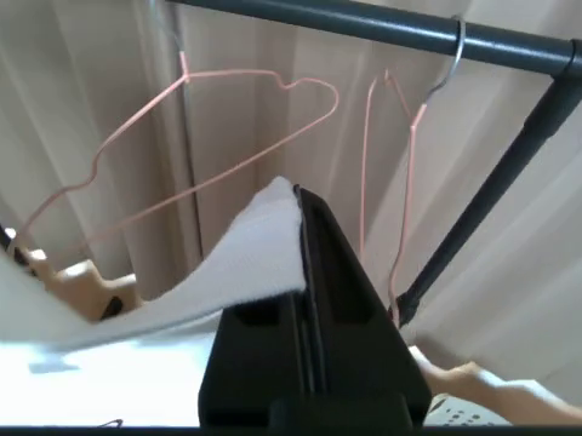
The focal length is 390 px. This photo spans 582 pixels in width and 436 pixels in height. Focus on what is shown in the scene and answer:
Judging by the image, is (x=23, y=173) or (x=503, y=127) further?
(x=23, y=173)

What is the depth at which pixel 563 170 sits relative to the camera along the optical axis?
0.66 meters

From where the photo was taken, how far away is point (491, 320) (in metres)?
1.03

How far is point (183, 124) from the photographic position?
730 millimetres

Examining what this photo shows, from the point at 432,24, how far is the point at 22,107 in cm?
89.1

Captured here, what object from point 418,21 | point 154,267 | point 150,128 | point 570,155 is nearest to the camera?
point 418,21

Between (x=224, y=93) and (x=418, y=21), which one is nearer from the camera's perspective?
(x=418, y=21)

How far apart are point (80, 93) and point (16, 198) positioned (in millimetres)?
573

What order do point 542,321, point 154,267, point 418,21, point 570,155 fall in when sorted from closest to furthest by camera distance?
point 418,21 → point 570,155 → point 542,321 → point 154,267

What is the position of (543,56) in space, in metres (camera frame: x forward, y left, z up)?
(0.258, -0.158, 0.102)

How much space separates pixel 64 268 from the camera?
54.22 inches

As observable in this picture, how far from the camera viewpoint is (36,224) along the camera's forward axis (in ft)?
3.97

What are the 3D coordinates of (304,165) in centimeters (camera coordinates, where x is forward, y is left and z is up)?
(80.1, -2.7, 10.6)

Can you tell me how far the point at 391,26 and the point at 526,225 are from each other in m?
0.66

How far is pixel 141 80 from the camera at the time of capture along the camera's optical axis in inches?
28.18

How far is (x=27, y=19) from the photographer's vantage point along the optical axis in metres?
0.66

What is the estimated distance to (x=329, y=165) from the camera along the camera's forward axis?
801 mm

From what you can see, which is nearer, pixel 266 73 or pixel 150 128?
pixel 266 73

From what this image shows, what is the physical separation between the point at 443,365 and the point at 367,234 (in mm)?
673

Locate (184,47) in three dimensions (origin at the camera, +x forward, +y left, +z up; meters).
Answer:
(0.633, 0.174, 0.279)

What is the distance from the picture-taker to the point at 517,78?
1.929 ft

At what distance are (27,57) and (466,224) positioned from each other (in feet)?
2.69

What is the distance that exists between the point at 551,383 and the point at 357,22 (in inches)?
53.99
